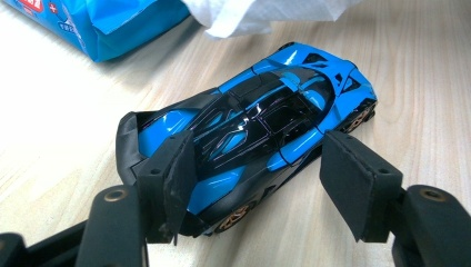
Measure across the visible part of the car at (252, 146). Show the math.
Physical span ≈ 6.4 cm
Edges: (225, 83), (273, 193)
Apparent span = √((273 − 225)² + (193 − 83)²) = 120 px
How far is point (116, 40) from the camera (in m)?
0.163
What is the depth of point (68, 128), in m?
0.152
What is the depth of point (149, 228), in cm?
6.4
